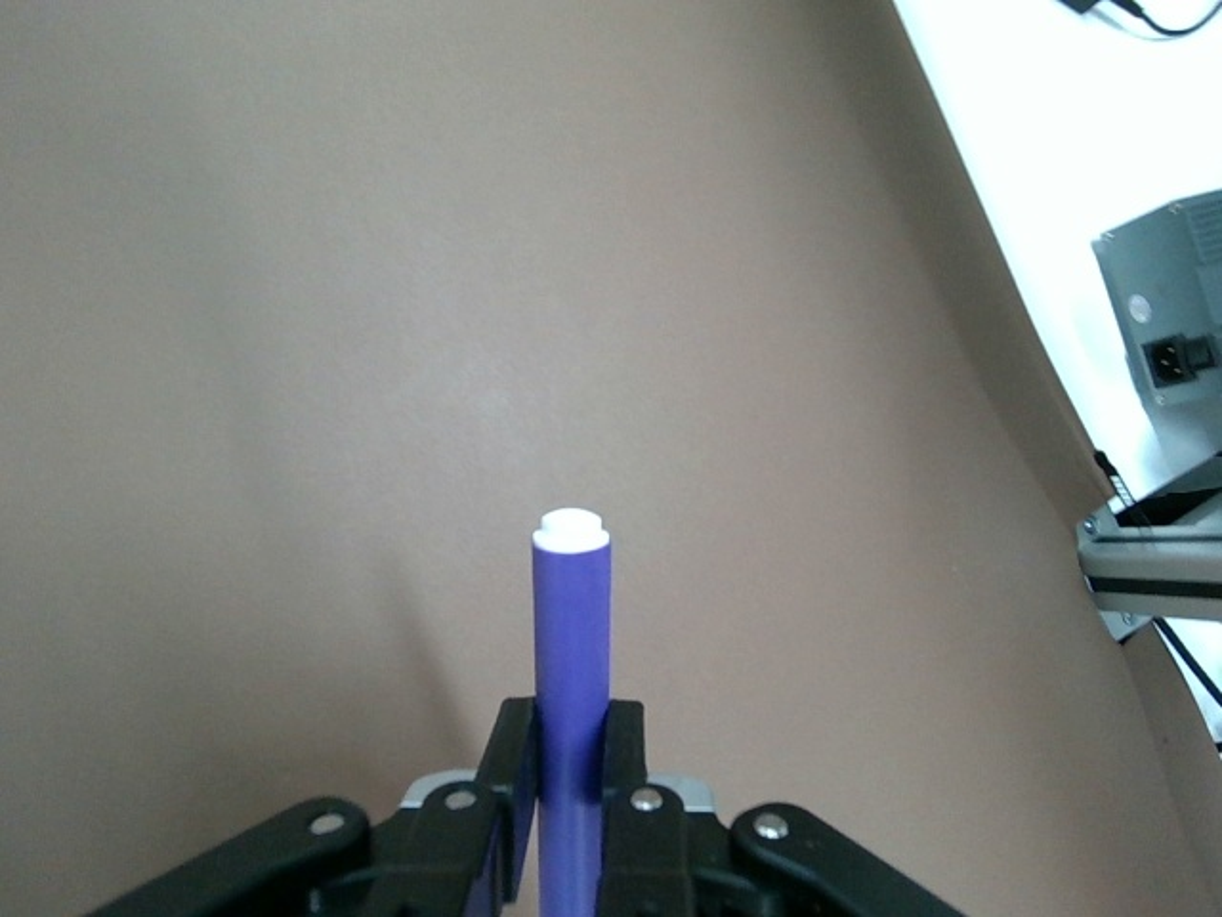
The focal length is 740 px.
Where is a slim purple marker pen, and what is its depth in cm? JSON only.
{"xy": [569, 539], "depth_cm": 14.2}
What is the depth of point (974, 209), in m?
0.441
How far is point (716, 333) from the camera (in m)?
0.389
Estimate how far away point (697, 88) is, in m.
0.402
